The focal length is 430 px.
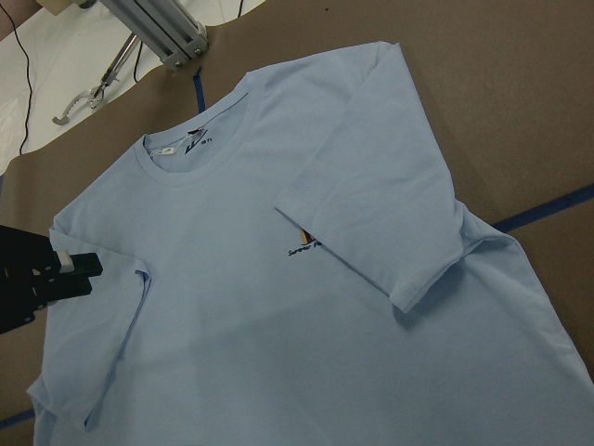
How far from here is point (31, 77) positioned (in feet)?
3.385

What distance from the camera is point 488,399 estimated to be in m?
0.289

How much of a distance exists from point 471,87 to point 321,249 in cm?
19.5

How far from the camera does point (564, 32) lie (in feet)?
1.175

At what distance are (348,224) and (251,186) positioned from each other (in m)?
0.125

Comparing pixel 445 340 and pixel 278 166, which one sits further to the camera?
pixel 278 166

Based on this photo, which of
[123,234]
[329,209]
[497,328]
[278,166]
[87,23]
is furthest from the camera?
[87,23]

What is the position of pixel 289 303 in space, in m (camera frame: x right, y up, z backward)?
(-0.008, -0.073, -0.383)

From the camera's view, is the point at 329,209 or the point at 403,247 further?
the point at 329,209

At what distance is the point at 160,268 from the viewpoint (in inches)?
18.47

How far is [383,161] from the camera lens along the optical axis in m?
0.386

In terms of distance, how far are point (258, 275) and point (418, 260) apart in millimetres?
153

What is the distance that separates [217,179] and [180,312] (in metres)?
0.148

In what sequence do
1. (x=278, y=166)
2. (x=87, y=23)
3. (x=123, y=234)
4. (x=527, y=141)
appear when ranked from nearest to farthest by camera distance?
(x=527, y=141) < (x=278, y=166) < (x=123, y=234) < (x=87, y=23)

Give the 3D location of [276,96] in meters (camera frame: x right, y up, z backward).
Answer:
(-0.025, 0.141, -0.484)

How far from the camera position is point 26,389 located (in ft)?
1.623

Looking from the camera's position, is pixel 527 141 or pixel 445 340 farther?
pixel 527 141

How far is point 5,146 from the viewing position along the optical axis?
0.963 m

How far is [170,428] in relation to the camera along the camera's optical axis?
0.391 m

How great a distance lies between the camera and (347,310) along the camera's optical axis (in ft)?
1.167

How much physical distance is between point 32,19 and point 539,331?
4.555ft

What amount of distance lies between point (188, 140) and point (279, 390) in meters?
0.314

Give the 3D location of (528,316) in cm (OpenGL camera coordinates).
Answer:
(15.8, -6.5, -29.3)
